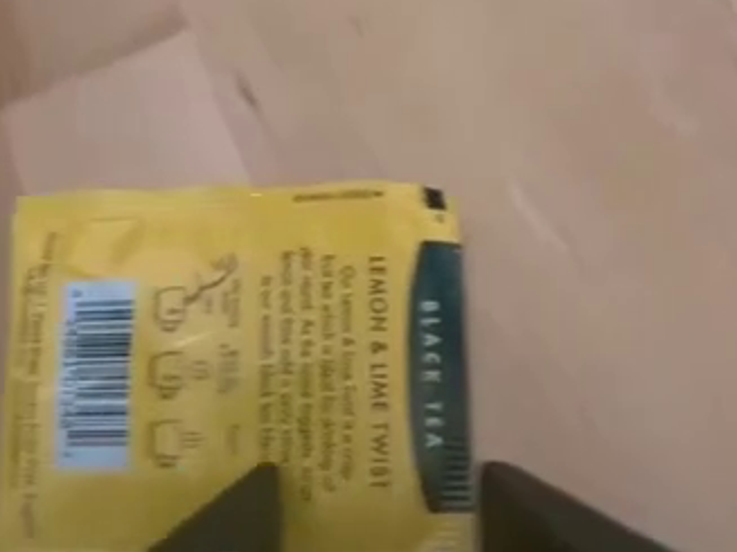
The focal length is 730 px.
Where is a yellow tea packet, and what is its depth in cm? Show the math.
Position in the image: (235, 330)
Opposite edges: (5, 386), (465, 386)
Size in the image = 465 - 5 = 460 px
True size ≈ 6.0 cm
Distance from the camera = focal length * true size / size in the image = 730 * 6.0 / 460 = 9.5 cm
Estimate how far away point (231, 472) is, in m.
0.095
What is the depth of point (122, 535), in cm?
9.0
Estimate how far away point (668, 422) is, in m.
0.091
